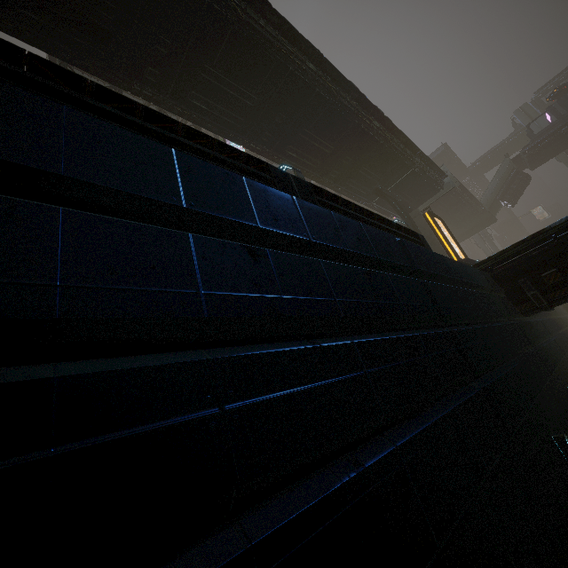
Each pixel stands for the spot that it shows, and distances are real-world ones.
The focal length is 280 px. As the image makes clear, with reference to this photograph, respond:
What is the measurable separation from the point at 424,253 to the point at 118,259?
594 centimetres

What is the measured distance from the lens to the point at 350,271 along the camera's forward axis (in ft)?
11.3

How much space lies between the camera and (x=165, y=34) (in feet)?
34.8

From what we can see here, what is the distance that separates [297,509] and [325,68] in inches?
688

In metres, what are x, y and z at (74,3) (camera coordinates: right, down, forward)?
(-6.66, -8.89, 9.02)

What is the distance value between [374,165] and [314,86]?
8.03 metres

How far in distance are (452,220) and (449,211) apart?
3.18 meters

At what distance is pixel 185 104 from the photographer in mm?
12938

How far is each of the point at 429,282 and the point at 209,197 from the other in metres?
4.41

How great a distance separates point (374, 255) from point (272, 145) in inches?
564

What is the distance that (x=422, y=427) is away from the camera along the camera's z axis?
2.76m

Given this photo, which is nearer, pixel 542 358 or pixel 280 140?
pixel 542 358

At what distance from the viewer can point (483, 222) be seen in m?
42.3

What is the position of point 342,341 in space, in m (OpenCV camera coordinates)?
(0.55, 0.54, 2.67)

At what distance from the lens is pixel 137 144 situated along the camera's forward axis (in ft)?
7.38

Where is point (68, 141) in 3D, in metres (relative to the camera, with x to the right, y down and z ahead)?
(-1.41, -0.93, 1.86)

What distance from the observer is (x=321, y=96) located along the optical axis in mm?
14531

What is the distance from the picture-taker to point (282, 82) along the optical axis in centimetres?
1338

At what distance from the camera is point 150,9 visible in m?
9.89

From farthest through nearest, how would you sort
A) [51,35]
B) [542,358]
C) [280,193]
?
[51,35] → [542,358] → [280,193]

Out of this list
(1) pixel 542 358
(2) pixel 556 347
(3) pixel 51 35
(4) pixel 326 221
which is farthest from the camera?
(2) pixel 556 347

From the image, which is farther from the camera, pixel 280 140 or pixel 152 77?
pixel 280 140

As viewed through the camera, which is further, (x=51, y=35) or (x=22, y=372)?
(x=51, y=35)
